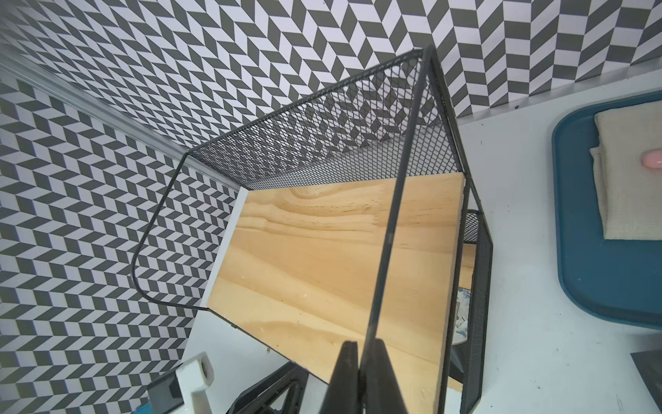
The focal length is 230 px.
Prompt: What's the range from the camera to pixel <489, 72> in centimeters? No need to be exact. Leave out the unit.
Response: 33

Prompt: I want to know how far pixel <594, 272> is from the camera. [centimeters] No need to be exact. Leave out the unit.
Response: 24

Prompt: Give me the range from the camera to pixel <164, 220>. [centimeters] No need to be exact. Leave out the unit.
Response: 64

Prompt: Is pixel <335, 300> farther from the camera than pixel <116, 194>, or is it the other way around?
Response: pixel <116, 194>

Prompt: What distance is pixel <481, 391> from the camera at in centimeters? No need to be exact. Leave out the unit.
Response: 25

